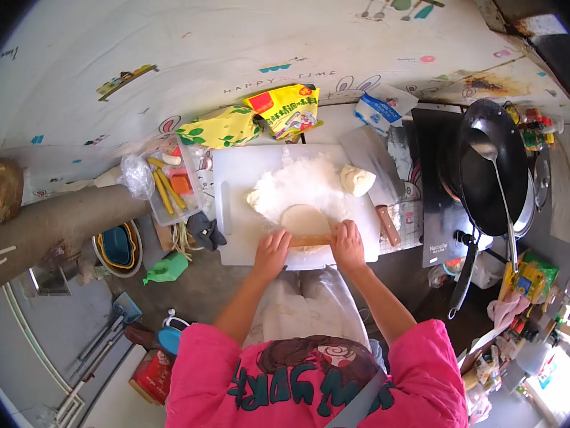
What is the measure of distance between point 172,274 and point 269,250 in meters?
0.855

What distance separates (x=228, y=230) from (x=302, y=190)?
221 mm

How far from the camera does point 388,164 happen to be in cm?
52.8

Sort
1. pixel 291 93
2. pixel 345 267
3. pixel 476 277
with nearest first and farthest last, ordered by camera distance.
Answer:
pixel 291 93, pixel 345 267, pixel 476 277

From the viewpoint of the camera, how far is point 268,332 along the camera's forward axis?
0.402 meters

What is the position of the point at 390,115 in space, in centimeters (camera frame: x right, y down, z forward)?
(25.7, -24.6, 46.1)

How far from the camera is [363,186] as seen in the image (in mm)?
501

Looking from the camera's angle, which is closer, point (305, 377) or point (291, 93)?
point (305, 377)

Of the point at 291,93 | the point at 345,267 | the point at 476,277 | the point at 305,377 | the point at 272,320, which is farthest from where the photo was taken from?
the point at 476,277

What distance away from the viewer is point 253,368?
0.262 metres

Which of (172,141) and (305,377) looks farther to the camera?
(172,141)

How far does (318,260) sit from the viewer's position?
1.911 feet

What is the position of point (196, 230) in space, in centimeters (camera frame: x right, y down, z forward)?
(-24.6, 4.4, 57.3)

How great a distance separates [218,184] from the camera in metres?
0.552

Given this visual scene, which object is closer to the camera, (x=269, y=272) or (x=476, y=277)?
(x=269, y=272)

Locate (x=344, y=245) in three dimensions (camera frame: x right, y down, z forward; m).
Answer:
(0.136, 0.071, 0.486)

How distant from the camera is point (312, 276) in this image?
0.722m

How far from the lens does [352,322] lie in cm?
42.9

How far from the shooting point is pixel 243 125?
1.263 ft

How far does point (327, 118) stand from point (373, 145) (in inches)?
5.48

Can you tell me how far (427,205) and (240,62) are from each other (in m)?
0.517

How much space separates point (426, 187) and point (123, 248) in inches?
46.55

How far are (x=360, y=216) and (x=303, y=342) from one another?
36.3cm
